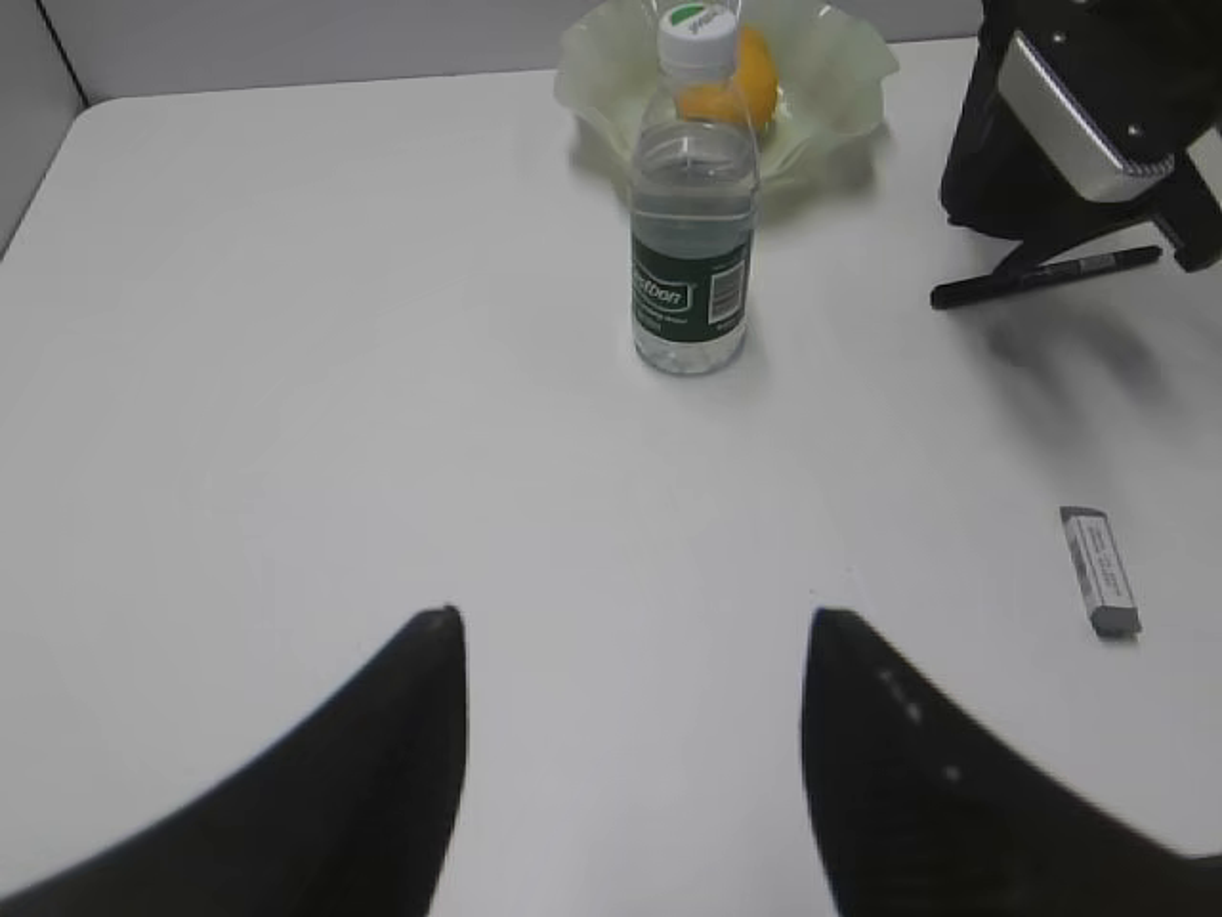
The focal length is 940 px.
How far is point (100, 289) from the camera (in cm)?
52.7
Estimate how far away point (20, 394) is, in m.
0.475
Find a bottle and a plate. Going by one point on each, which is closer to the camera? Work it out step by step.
Bottle: at (697, 213), depth ≈ 40.6 cm
Plate: at (841, 86), depth ≈ 59.7 cm
Compare the depths: 40.6 < 59.7
Closer to the camera: bottle
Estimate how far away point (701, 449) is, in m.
0.444
